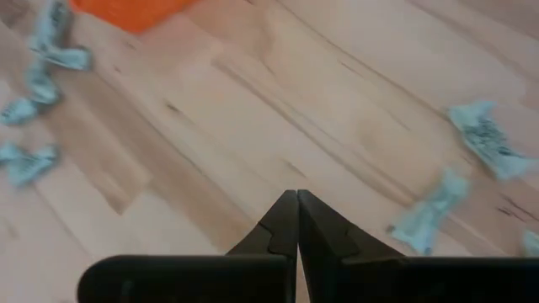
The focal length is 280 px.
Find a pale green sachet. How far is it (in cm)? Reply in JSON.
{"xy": [414, 230], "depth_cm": 17.9}
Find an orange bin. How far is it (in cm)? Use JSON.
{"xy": [131, 13], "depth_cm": 21.6}
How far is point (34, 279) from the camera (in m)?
0.248
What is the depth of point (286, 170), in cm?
21.3
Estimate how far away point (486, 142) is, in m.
0.179
